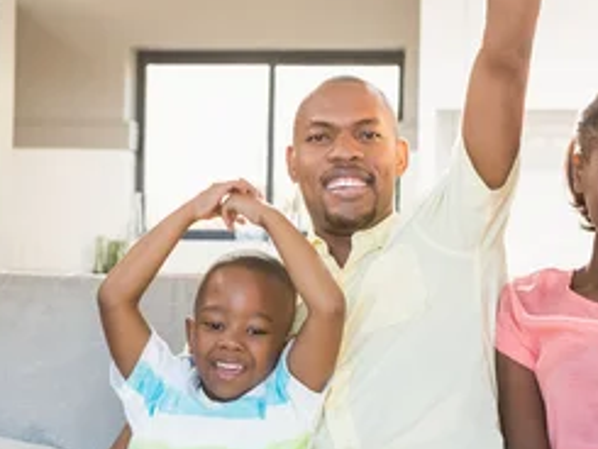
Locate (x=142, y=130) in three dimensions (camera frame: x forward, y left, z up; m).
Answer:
(9.82, 0.81, 0.49)

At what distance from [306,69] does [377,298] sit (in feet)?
24.3

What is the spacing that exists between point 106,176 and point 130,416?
7.22 metres

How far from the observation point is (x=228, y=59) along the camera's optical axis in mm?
9729

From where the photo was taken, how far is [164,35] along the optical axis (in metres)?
9.53

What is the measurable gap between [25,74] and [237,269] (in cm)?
741

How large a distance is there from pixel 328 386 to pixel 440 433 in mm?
159

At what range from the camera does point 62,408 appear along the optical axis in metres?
2.66

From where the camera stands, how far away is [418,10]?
923cm

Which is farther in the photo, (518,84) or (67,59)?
(67,59)

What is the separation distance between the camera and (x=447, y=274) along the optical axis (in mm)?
2349

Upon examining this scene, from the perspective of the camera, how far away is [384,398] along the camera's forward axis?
2324mm

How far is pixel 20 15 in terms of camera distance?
9.59 metres

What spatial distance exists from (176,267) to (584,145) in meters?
6.77

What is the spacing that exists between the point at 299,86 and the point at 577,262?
1.82m

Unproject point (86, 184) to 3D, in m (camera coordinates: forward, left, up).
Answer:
(9.52, 1.07, 0.20)

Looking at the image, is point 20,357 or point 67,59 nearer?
point 20,357

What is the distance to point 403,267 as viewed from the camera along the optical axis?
93.6 inches

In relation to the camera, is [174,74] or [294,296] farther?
[174,74]

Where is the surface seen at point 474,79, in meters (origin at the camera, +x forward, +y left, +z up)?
(2.31, -0.22, 0.18)

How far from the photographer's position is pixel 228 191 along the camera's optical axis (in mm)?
2411
